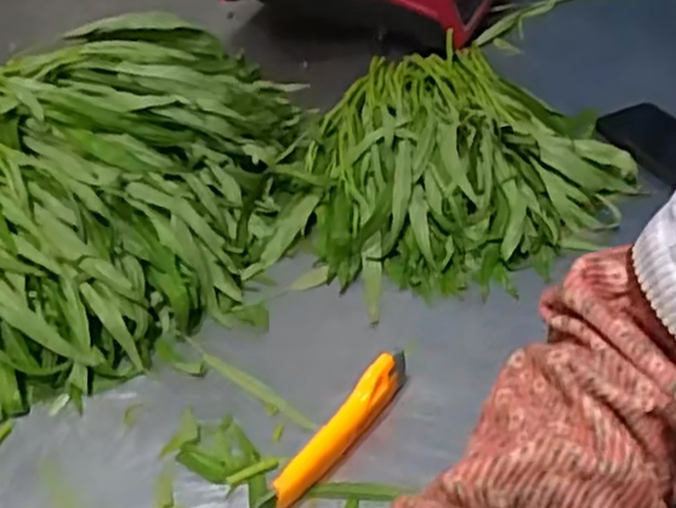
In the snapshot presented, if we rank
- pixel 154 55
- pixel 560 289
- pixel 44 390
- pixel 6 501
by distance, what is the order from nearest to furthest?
pixel 560 289
pixel 6 501
pixel 44 390
pixel 154 55

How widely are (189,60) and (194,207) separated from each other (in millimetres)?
162

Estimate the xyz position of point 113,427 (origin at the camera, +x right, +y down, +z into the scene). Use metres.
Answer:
(-0.160, 0.124, 0.559)

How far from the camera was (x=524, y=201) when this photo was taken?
66.4cm

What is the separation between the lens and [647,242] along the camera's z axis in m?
0.32

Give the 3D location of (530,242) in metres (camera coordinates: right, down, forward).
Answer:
(0.167, -0.010, 0.655)

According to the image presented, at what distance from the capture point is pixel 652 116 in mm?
832

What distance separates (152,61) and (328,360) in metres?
0.34

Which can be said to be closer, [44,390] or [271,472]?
[271,472]

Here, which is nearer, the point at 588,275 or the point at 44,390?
the point at 588,275

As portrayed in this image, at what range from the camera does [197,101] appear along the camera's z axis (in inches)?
28.44

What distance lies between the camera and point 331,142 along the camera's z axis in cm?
78.6

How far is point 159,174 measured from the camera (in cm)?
67.4

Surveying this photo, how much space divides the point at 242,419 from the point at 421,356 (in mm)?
142

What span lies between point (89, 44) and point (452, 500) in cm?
58.3

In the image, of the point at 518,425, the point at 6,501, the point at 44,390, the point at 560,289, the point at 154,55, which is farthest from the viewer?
the point at 154,55

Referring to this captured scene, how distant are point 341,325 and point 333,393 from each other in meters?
0.07

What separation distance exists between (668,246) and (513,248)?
13.26 inches

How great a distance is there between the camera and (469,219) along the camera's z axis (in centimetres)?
66.7

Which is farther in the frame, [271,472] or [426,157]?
[426,157]

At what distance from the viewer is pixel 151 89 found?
27.86 inches

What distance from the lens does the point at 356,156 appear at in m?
0.74

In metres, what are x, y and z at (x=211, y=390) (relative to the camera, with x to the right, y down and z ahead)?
(-0.092, 0.100, 0.570)
